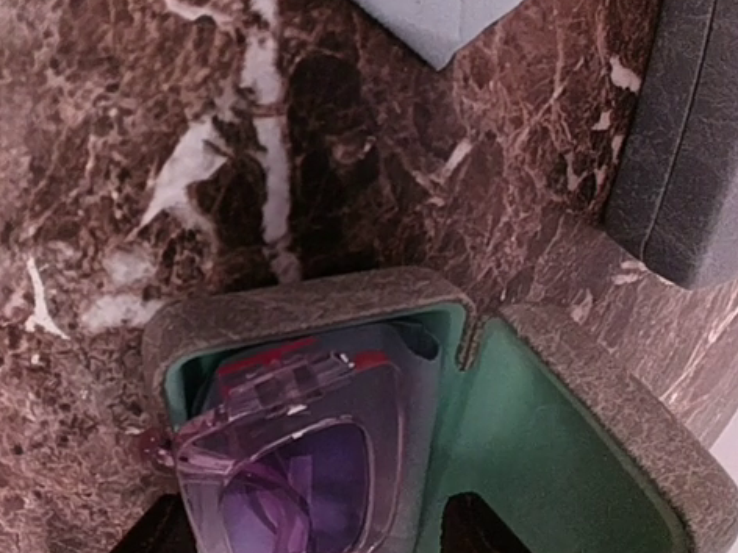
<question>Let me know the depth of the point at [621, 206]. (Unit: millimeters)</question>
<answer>Roughly 137 mm.</answer>
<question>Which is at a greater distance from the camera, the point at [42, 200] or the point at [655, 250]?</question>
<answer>The point at [655, 250].</answer>
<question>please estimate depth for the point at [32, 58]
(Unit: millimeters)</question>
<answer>Roughly 63 mm.</answer>
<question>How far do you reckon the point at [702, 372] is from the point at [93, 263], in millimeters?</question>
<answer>Roughly 325 mm.</answer>
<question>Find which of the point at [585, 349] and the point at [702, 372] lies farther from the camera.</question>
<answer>The point at [702, 372].</answer>
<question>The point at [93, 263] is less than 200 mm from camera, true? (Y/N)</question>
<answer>Y.</answer>
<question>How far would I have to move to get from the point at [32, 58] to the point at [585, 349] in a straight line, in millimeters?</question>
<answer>Roughly 104 mm.</answer>
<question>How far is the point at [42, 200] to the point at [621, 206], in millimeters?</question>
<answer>Roughly 138 mm.</answer>
